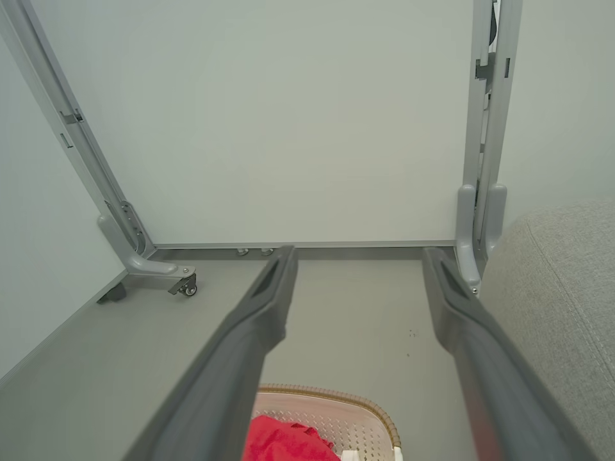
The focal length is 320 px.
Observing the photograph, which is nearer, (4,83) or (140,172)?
(4,83)

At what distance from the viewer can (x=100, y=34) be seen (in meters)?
0.75

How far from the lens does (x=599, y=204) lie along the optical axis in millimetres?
355

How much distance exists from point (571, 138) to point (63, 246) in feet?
3.85

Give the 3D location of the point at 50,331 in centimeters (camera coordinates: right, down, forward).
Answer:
(-59.1, 23.5, 78.4)

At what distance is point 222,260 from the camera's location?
1.07 metres

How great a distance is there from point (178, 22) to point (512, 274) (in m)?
0.79

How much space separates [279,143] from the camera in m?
0.78

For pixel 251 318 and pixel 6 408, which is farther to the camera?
pixel 6 408

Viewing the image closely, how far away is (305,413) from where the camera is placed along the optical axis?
46.1 cm

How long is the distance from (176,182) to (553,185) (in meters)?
0.96

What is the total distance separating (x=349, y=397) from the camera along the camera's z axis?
1.399 feet

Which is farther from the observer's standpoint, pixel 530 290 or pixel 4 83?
pixel 4 83

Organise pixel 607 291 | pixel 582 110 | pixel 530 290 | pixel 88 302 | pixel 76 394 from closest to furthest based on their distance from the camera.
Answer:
pixel 607 291
pixel 530 290
pixel 582 110
pixel 76 394
pixel 88 302

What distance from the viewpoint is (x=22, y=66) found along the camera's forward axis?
0.72 m

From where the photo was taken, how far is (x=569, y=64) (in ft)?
1.71

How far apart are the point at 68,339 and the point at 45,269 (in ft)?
0.79

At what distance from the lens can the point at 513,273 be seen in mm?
369

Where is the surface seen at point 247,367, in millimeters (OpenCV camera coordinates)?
(-13, 31, 74)

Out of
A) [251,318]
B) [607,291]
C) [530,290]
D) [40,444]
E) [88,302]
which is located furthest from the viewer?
[88,302]

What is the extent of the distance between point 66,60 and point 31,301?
0.57 metres

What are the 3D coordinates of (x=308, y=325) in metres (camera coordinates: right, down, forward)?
(0.004, 0.227, 0.755)

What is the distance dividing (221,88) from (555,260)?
2.384 ft
